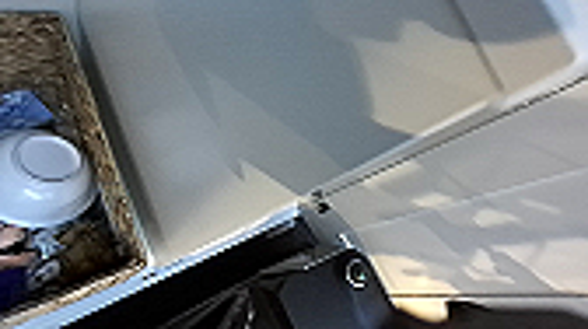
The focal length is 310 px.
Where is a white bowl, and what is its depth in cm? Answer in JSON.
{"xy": [47, 190], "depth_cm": 50.6}
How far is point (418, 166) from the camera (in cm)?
55.6
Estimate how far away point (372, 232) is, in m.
0.724
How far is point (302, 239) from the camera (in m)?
0.920
